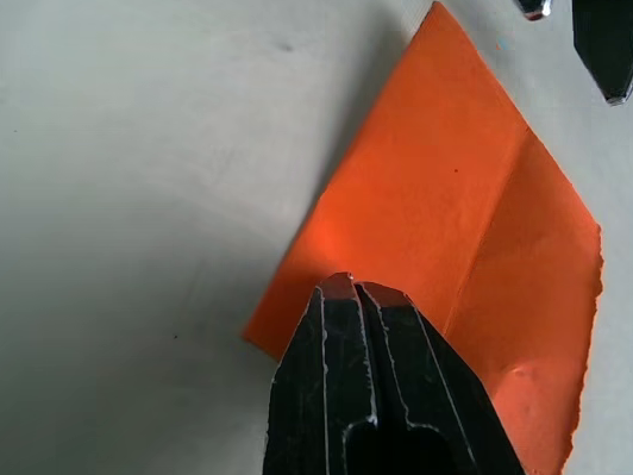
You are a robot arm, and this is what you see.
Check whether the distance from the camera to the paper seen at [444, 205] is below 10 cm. no
